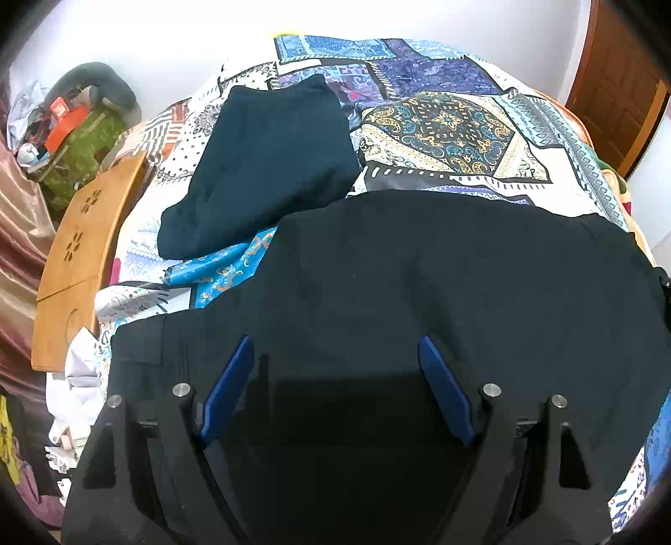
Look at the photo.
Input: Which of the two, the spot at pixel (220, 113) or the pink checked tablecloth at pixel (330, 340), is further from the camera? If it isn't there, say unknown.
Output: unknown
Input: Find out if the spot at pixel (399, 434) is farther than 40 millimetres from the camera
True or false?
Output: true
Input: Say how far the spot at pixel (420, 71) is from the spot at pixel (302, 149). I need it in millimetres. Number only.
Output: 336
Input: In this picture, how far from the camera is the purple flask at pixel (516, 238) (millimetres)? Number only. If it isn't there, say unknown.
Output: unknown
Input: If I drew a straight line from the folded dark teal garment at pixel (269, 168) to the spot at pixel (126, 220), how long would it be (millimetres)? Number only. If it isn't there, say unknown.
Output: 262
